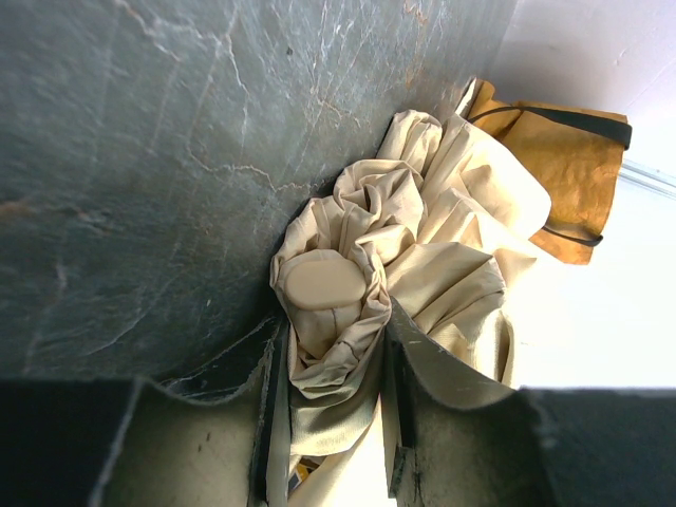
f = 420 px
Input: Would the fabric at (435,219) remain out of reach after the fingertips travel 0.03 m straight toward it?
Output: yes
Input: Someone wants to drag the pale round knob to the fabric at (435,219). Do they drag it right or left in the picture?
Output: right
